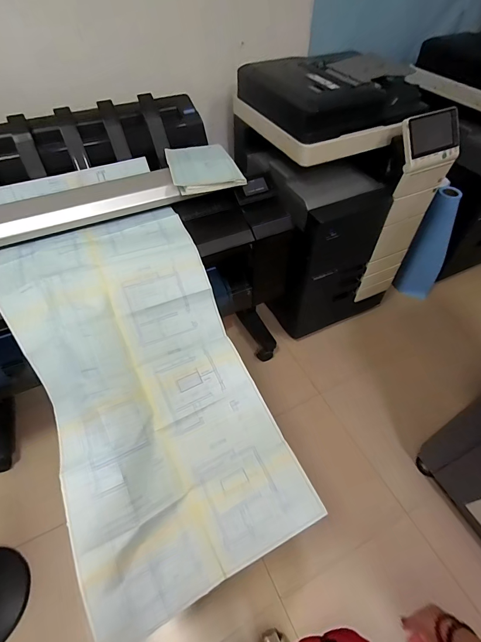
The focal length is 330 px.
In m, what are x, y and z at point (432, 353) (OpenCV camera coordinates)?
(1.182, 0.200, 2.049)

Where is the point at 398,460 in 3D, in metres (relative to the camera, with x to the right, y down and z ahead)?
(0.719, 0.634, 1.520)

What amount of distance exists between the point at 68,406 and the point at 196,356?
14.71 inches

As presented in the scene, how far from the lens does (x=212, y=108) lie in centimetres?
184.2

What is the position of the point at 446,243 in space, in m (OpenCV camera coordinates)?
(1.324, -0.498, 2.139)

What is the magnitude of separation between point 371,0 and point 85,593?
264.0 cm

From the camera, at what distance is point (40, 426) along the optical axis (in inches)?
64.84

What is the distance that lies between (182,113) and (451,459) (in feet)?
5.822

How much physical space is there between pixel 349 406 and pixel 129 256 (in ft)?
4.261

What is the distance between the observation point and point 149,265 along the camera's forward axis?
1037 millimetres

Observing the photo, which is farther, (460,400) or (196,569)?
(460,400)

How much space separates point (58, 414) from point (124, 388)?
180 mm

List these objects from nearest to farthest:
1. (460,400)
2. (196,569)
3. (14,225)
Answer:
(196,569)
(14,225)
(460,400)

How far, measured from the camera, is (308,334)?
1897mm

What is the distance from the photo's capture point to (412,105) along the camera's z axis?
151.0cm

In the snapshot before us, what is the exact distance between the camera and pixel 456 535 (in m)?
1.312

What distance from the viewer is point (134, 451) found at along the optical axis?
88.1cm

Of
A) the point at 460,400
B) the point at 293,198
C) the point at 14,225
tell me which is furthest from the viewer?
the point at 460,400

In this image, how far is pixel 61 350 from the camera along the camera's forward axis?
2.915ft

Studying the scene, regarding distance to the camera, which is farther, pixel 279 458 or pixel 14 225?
pixel 14 225

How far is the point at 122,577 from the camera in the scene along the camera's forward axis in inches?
30.58

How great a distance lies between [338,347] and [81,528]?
5.045 feet

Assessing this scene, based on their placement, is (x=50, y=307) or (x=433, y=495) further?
(x=433, y=495)
